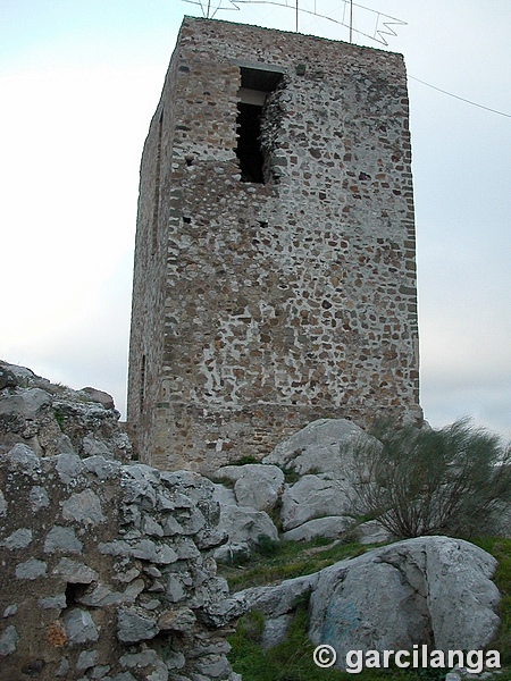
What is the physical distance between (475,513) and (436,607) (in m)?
1.85

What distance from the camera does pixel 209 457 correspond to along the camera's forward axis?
1191 centimetres

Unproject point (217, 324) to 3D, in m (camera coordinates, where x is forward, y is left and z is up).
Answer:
(12.41, 0.60, 0.26)

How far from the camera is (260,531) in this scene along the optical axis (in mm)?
9352

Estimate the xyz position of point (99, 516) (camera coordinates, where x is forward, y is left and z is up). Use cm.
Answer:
(421, 84, -94)

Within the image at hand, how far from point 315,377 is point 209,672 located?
8499 millimetres

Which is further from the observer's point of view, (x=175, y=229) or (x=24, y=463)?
(x=175, y=229)

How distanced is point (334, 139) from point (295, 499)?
22.2 ft

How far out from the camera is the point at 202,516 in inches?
187

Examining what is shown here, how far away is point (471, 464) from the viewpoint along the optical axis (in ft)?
25.8

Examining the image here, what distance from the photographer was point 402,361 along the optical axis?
531 inches

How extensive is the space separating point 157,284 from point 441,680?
9.05 m

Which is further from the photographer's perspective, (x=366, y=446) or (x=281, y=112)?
(x=281, y=112)

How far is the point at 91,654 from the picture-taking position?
400cm

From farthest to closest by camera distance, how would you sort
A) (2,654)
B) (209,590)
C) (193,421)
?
(193,421), (209,590), (2,654)

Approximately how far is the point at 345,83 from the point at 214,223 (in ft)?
12.6

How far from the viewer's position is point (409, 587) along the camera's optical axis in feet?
20.2

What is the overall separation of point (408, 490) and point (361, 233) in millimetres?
6841

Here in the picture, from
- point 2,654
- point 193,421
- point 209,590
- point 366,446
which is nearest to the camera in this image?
point 2,654

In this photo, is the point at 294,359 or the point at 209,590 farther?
the point at 294,359

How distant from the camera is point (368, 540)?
8.37 meters

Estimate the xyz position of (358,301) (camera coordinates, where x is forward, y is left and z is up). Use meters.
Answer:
(13.45, -1.76, 0.67)

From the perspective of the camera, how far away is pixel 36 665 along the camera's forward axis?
384 centimetres
